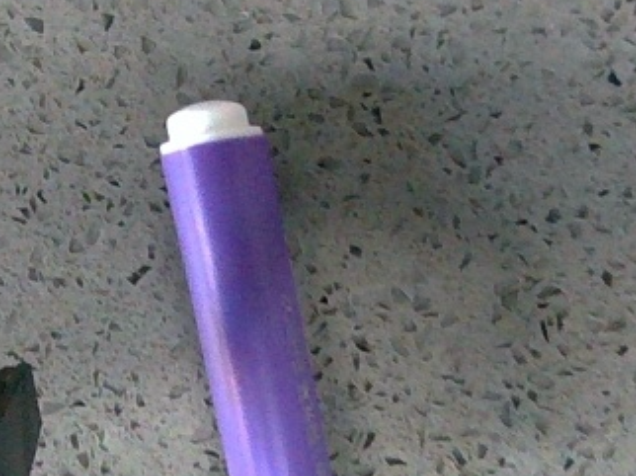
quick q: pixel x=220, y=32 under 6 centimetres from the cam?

no

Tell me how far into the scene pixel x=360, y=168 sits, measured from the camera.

~12.5 centimetres

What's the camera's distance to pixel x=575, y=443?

~12.7 centimetres

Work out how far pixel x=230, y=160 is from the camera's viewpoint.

~11.3 centimetres

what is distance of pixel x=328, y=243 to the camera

~12.6 centimetres

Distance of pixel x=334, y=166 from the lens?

~12.5 centimetres

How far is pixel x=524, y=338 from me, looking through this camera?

~12.6 centimetres

